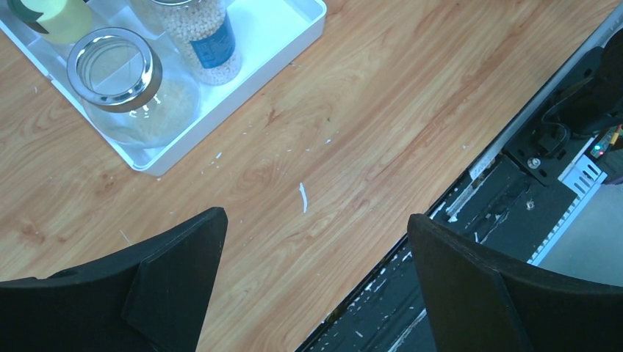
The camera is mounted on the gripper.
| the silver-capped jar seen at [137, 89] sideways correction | left 0.147 m |
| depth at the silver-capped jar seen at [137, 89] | 0.253 m |
